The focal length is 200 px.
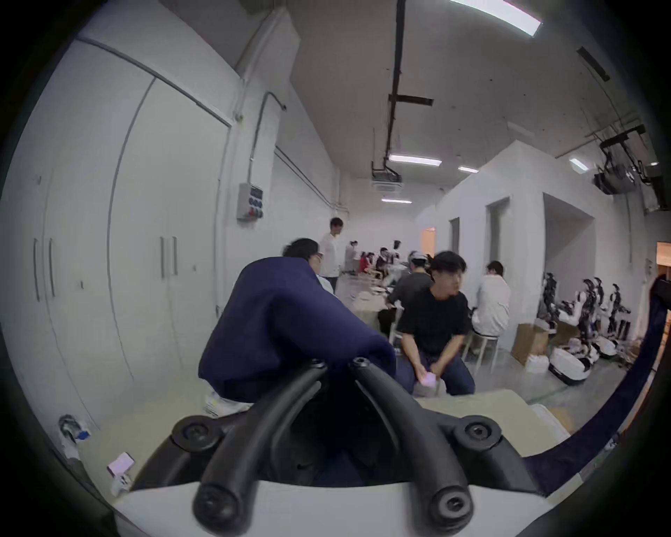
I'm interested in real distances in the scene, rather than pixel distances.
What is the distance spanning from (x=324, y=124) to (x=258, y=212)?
5.481 metres

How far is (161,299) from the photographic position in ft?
3.242

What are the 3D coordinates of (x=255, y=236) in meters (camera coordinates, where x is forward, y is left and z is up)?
(2.191, 0.940, 0.388)

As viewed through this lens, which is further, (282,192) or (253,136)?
(282,192)

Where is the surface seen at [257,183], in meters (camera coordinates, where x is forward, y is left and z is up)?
(2.084, 0.922, 1.010)

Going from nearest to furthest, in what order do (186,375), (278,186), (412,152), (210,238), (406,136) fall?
(186,375), (210,238), (278,186), (406,136), (412,152)

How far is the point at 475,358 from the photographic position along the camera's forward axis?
1.976 metres

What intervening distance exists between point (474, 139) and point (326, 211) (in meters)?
6.506

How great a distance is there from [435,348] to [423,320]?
22.7 cm

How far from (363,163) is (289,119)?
5241mm

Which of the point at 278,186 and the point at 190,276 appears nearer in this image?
the point at 190,276

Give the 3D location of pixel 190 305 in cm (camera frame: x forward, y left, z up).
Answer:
(126.6, 112.6, -28.1)

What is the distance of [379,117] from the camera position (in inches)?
188.57

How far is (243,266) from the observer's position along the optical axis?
1999mm

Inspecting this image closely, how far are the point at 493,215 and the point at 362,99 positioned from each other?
434.7 centimetres

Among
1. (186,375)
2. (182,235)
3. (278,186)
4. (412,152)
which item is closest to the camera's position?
(186,375)

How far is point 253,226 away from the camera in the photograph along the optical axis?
212.3 centimetres

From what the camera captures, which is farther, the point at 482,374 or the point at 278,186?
the point at 278,186

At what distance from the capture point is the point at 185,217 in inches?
45.49

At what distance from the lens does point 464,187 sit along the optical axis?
3.831 m

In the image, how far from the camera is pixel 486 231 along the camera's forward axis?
2997 mm

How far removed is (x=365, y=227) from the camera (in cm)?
901.8

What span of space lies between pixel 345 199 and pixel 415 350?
8814 mm
